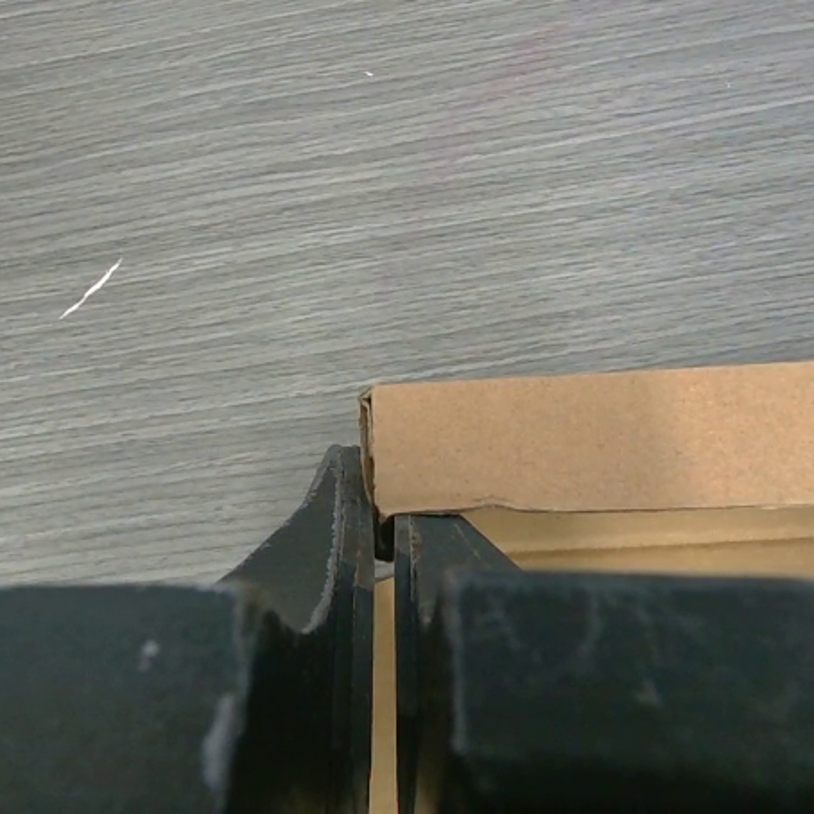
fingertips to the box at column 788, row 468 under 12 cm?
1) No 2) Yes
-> 2)
